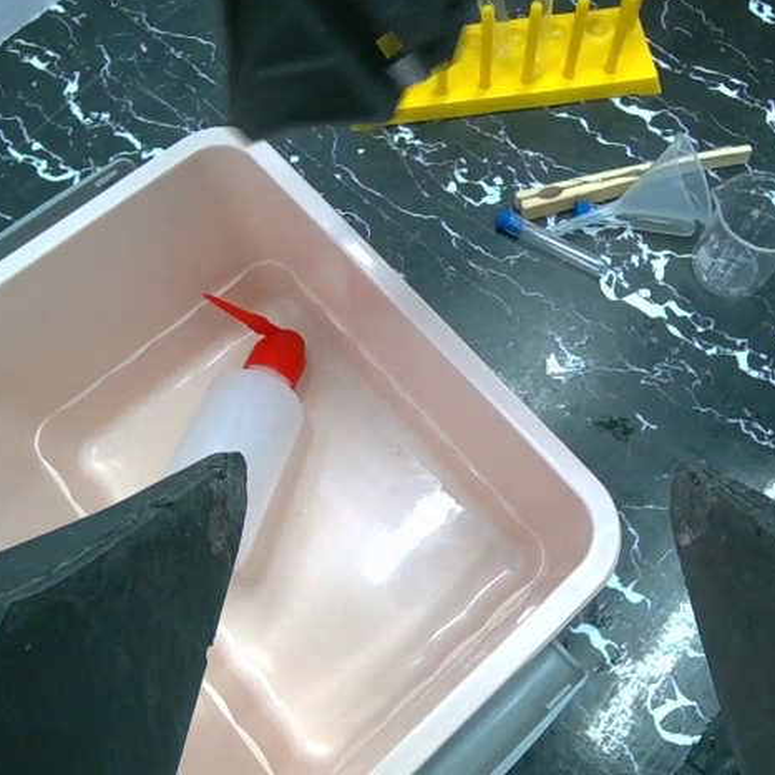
If this photo were placed immediately to the right of another photo, would the white bottle seen at (248,422) be closer to the join than to this photo's outer edge?
(A) yes
(B) no
(A)
To push the white bottle seen at (248,422) off the nearer of the photo's left and right edges, which side of it do I poke, right or left?
(A) left
(B) right
(B)
